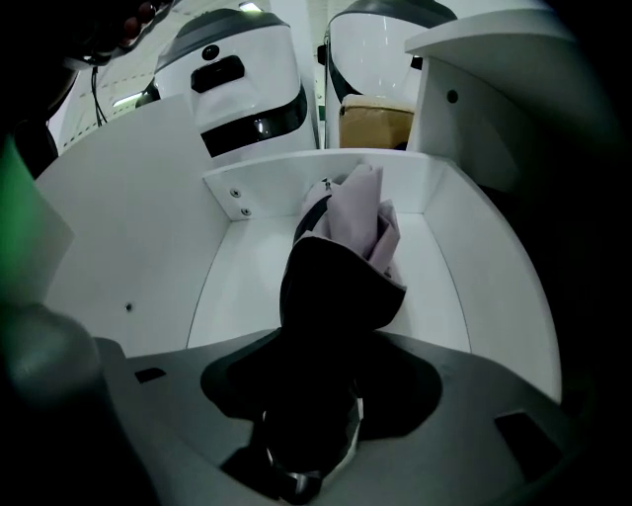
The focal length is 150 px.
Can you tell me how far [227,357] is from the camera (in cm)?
5.7

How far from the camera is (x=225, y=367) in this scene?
49mm

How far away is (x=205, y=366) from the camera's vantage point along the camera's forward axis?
1.86 inches

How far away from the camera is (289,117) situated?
381 millimetres

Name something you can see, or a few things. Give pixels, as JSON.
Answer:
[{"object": "umbrella", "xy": [346, 237]}]

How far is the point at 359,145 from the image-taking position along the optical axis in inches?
10.10
